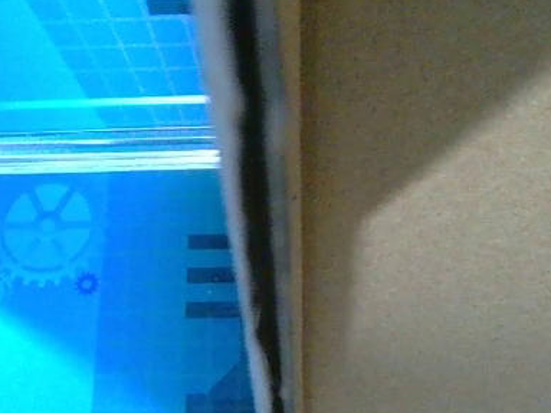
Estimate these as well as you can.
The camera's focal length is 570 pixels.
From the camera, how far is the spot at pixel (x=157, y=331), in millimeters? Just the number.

664

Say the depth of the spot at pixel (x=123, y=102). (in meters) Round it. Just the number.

0.67

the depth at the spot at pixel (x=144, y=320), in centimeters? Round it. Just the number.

67

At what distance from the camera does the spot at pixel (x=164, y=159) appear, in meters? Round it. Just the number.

0.72

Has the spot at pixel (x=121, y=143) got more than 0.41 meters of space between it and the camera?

yep

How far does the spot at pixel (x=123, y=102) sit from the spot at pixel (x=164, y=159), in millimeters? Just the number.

88

